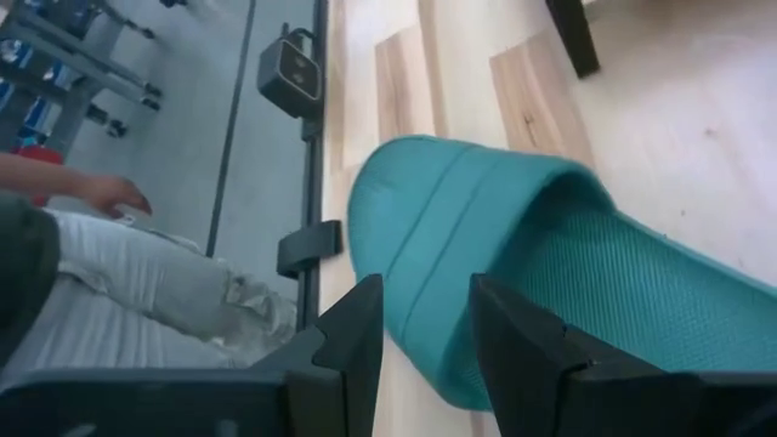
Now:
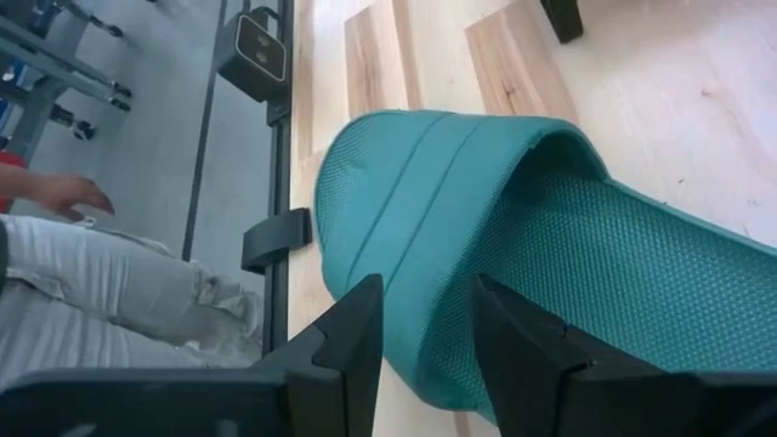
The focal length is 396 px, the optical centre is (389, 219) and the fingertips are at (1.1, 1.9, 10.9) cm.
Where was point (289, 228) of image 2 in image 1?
[321, 238]
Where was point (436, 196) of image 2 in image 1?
[460, 222]
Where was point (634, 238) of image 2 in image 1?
[636, 265]
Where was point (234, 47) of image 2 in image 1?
[276, 70]
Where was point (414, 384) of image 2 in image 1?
[438, 386]
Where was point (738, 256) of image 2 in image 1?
[728, 287]
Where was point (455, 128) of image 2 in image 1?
[481, 159]
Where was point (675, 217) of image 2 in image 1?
[673, 250]
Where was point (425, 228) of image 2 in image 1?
[450, 250]
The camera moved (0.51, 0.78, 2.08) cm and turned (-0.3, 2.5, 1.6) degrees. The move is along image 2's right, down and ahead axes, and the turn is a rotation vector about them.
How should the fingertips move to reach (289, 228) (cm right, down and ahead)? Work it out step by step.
Match in image 1: (321, 238)
Lens distortion: small
Corrected for the turn = (321, 238) rotated by (0.3, -2.5, -1.6) degrees = (304, 238)
Shift in x = 304 − 289 = 15 px
Pixels from centre = 304 − 389 = -85 px
Depth = (focal length × move right − pixels from centre × move ahead) ÷ shift = (396 × 0.51 − (-85) × 2.08) ÷ 15 = (201.96 − (-176.8)) ÷ 15 = 378.76 ÷ 15 = 25.3 cm
Right of the camera = (x − centre x) × depth ÷ focal length = (289 − 389) × 25.3 ÷ 396 = -6.4 cm
Down from the camera = (y − centre y) × depth ÷ focal length = (228 − 219) × 25.3 ÷ 396 = 0.6 cm
From the fingertips = (right, down, depth) − fingertips = (-6.4, 0.6, 25.3) − (1.1, 1.9, 10.9) = (-7.5, -1.3, 14.4) cm
Between the fingers? no
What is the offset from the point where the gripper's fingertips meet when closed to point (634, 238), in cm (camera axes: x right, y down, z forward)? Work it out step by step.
Match in image 1: (636, 265)
Lens distortion: small
Corrected for the turn = (636, 265) rotated by (0.3, -2.5, -1.6) degrees = (614, 255)
Shift in x = 614 − 634 = -20 px
Pixels from centre = 614 − 389 = 225 px
Depth = (focal length × move right − pixels from centre × move ahead) ÷ shift = (396 × 0.51 − 225 × 2.08) ÷ (-20) = (201.96 − 468) ÷ (-20) = -266.04 ÷ (-20) = 13.3 cm
Right of the camera = (x − centre x) × depth ÷ focal length = (634 − 389) × 13.3 ÷ 396 = 8.2 cm
Down from the camera = (y − centre y) × depth ÷ focal length = (238 − 219) × 13.3 ÷ 396 = 0.6 cm
From the fingertips = (right, down, depth) − fingertips = (8.2, 0.6, 13.3) − (1.1, 1.9, 10.9) = (7.1, -1.3, 2.4) cm
Between the fingers? no
